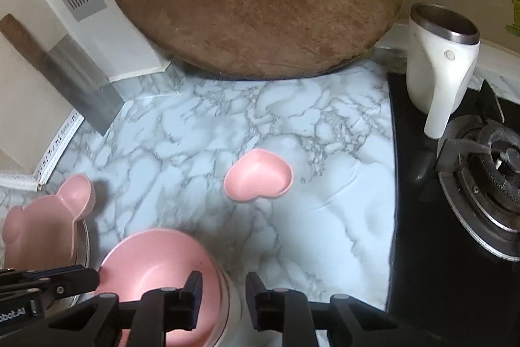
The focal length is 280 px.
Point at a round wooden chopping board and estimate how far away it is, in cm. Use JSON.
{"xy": [259, 15], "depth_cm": 29.3}
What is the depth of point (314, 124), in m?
0.34
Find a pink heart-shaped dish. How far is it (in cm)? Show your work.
Pixel: (259, 177)
Endpoints: (224, 179), (292, 169)
Span in pixels = √((292 - 224)² + (179 - 169)²) = 69 px
True span ≈ 7.7 cm
Depth = focal length · true span / span in pixels = 280 · 7.7 / 69 = 31.2 cm
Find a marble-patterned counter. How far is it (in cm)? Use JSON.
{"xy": [322, 220], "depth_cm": 27.7}
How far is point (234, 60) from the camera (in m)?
0.37
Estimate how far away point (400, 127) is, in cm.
28.7
